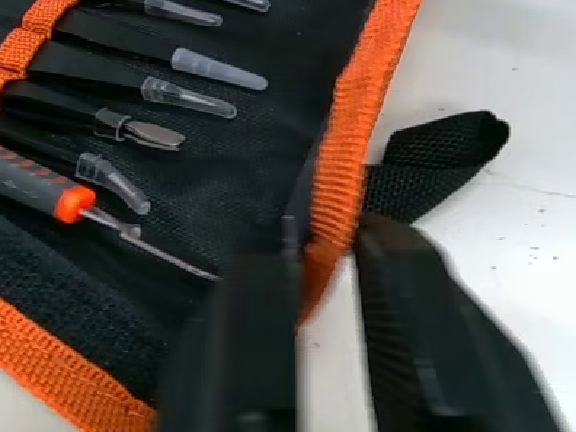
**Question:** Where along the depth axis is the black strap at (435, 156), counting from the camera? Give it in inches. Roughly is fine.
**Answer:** 5

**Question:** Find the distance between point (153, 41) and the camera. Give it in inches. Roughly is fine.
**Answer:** 6

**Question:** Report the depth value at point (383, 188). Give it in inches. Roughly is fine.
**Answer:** 5

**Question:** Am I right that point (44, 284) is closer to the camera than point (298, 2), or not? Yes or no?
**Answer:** yes

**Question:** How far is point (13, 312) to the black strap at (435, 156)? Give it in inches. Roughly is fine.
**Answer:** 4

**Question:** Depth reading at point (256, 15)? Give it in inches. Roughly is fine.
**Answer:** 6

